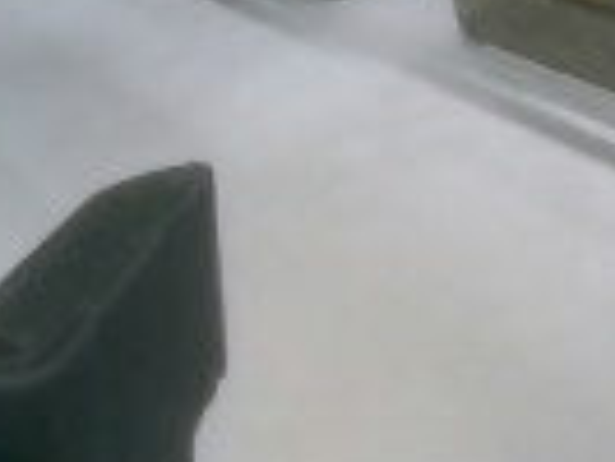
Taking depth into account, point <48, 90> and point <289, 334> are 16.9 cm apart.
The photo places point <289, 334> at a depth of 25.8 cm.
The distance from the camera to point <48, 90> comes out to 38.0 cm.
The depth of point <552, 413> is 21.7 cm.
The estimated depth of point <275, 214> from the camera is 29.3 cm.
